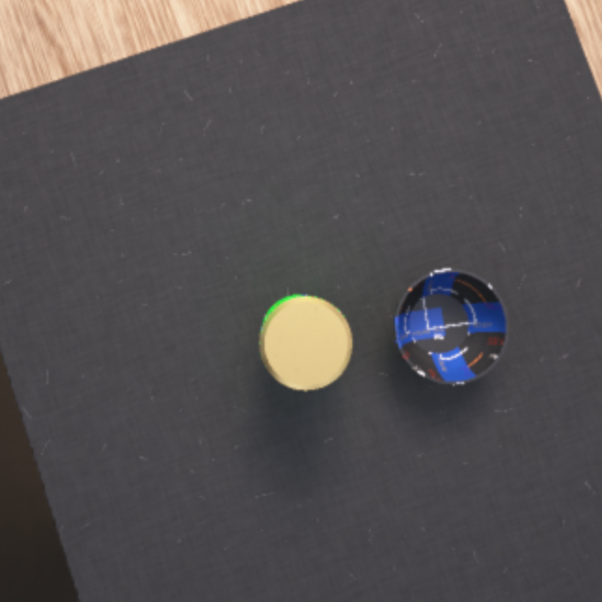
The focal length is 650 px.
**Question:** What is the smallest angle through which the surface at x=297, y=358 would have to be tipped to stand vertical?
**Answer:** 90 degrees.

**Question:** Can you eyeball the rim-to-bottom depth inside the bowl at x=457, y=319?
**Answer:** 44 millimeters.

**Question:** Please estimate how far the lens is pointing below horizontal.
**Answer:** 87 degrees.

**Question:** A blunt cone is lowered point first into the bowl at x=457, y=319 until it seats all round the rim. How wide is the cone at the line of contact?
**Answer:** 97 millimeters.

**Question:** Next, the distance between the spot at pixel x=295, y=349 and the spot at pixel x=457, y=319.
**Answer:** 192 millimeters.

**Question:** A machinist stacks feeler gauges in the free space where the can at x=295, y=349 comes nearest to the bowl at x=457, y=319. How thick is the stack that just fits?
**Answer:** 45 millimeters.

